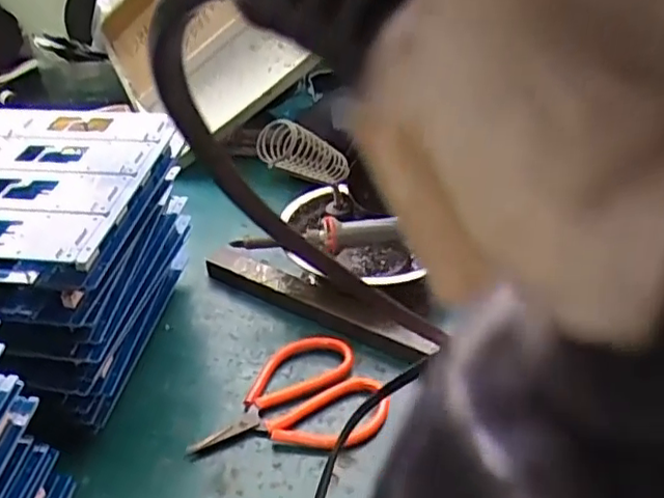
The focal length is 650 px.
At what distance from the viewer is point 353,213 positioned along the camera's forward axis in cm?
48.1

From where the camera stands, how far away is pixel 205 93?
2.059 ft

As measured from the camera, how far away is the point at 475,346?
0.492m

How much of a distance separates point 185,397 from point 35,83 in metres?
0.470

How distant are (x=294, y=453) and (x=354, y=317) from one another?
0.103m

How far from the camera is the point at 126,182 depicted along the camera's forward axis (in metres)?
0.345

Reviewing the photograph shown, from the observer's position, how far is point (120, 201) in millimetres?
333

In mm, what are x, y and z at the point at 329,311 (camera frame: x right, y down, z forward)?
(-2, 42, 438)

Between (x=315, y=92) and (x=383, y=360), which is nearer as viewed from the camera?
(x=383, y=360)

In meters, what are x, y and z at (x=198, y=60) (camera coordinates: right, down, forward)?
(-0.126, -0.178, 0.609)

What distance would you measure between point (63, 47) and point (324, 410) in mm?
507

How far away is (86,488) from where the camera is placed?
0.345 meters

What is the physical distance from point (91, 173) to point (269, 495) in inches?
7.84

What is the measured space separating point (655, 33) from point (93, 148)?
485 mm

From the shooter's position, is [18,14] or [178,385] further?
[18,14]

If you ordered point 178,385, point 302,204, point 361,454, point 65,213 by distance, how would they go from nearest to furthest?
point 65,213 → point 361,454 → point 178,385 → point 302,204

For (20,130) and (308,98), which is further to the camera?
(308,98)

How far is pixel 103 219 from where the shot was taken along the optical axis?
0.318 metres

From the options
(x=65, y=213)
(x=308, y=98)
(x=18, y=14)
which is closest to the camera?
(x=65, y=213)

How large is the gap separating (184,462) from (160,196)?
173 millimetres

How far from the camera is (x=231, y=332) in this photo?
0.438 m

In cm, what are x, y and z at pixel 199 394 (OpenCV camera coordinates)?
(-8.2, 9.0, 39.8)

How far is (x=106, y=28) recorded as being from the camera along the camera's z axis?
637mm
